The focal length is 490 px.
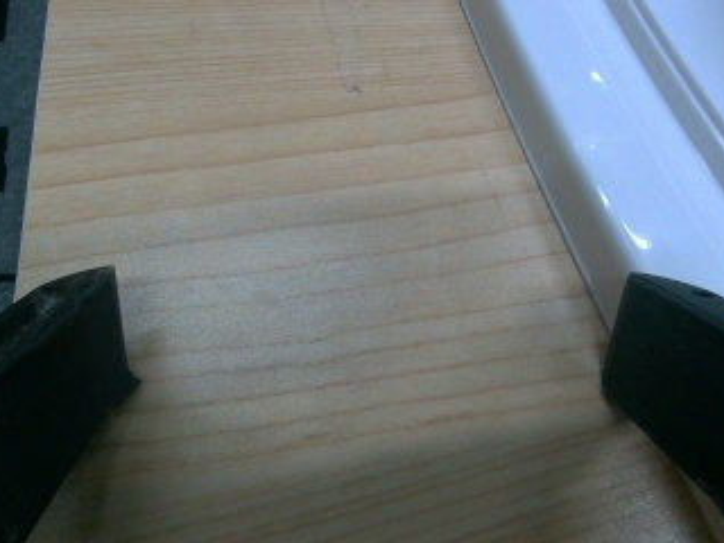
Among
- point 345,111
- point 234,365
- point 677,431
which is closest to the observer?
point 677,431

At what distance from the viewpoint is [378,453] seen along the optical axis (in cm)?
9.5

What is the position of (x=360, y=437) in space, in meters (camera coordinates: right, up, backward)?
(0.000, -0.032, -0.096)

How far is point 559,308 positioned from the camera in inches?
4.35

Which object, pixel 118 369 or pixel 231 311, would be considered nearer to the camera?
pixel 118 369

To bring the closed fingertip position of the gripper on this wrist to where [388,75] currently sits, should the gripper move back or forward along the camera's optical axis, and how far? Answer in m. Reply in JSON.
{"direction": "forward", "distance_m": 0.021}

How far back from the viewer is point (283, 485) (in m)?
0.09

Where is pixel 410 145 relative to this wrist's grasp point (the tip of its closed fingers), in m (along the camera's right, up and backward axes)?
(0.012, 0.039, -0.012)

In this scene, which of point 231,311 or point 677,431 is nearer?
point 677,431

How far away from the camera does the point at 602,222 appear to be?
0.11 meters

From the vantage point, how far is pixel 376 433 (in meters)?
0.10

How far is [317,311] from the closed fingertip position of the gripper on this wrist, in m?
0.01

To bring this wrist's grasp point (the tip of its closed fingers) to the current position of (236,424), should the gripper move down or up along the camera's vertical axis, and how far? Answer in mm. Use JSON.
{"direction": "down", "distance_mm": 22}

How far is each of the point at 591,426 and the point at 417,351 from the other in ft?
0.12

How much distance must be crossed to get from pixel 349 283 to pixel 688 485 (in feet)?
0.25

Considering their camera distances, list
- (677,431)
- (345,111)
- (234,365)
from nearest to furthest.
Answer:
(677,431)
(234,365)
(345,111)

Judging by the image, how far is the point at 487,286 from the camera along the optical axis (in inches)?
4.38

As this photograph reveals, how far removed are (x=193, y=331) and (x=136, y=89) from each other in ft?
0.23

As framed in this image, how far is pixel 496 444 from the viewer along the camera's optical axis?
98mm

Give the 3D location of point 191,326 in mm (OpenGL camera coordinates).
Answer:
(-36, -12, -102)

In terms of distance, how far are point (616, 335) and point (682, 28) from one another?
10.1 centimetres

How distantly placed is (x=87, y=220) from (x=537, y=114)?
113 mm

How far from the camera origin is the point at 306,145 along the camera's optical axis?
123 mm

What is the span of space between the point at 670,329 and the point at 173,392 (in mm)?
88

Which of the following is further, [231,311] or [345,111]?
[345,111]

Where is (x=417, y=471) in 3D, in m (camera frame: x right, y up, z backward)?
(0.010, -0.038, -0.094)

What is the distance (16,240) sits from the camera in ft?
2.45
